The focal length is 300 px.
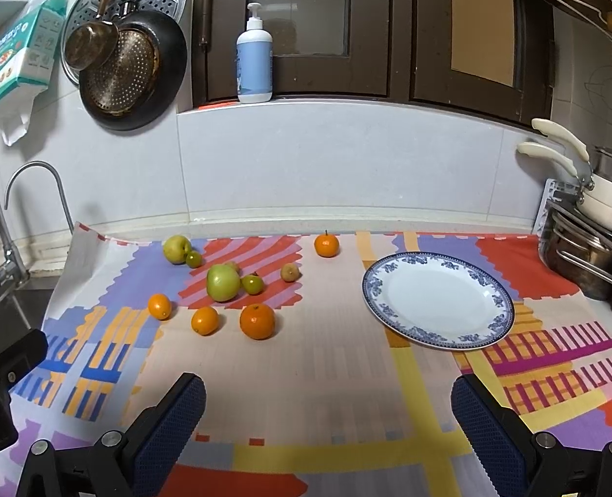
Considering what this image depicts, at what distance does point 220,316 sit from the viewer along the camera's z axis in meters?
0.363

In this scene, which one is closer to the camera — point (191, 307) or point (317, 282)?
point (191, 307)

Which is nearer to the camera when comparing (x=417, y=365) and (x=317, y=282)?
(x=417, y=365)

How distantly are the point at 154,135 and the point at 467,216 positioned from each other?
0.607 meters

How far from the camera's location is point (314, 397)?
255mm

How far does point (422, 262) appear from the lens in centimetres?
45.5

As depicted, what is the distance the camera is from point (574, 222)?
386mm

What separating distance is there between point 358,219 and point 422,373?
1.025 ft

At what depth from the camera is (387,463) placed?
0.189 metres

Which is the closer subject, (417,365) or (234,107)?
(417,365)

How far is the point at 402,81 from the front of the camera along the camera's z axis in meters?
0.482

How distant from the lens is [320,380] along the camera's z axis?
273 millimetres

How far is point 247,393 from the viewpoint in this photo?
26.0 centimetres

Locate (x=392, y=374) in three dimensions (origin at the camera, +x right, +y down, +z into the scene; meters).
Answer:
(0.087, 0.126, 0.275)

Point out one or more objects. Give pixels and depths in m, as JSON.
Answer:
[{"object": "patterned mat", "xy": [324, 457], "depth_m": 0.199}, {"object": "empty plate", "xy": [439, 299], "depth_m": 0.380}]

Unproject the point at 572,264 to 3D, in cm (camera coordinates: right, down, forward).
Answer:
(46.9, 1.0, 37.8)

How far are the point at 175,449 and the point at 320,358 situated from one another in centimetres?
24.0

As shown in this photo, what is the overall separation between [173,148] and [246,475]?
49.8 centimetres
